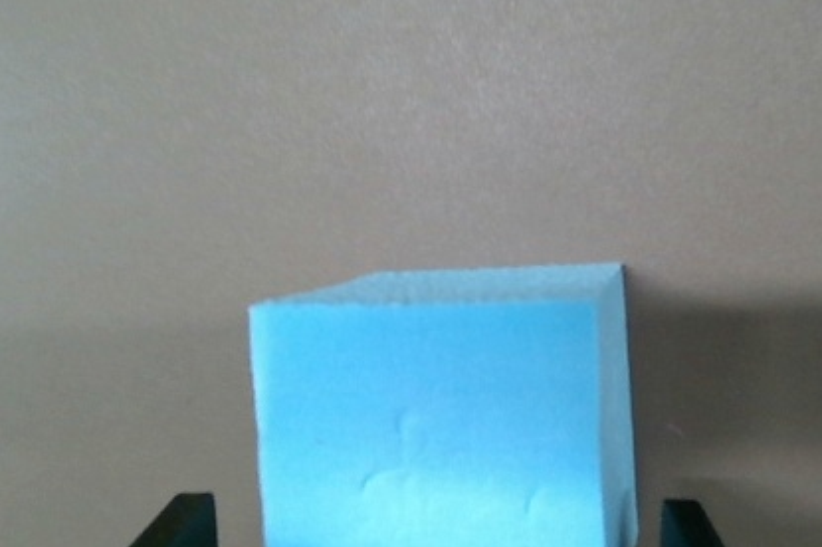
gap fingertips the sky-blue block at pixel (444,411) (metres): 0.061
